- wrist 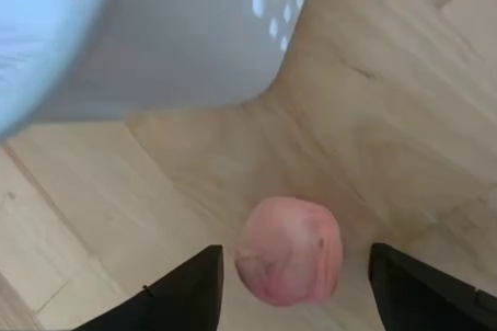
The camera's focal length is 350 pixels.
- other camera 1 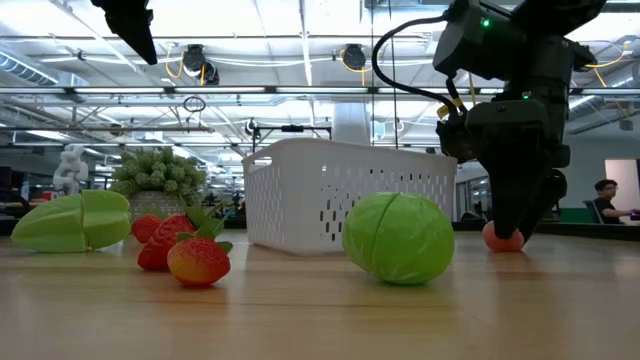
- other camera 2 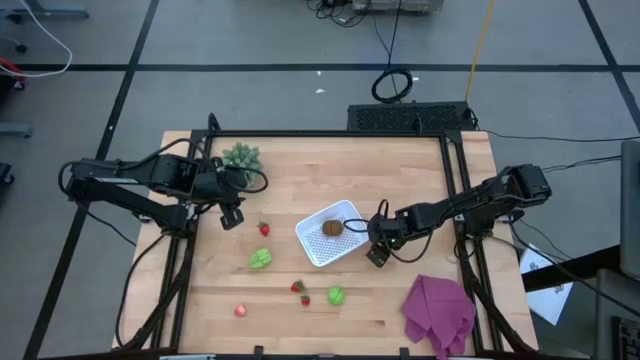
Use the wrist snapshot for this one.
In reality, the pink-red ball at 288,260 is 31 millimeters wide.
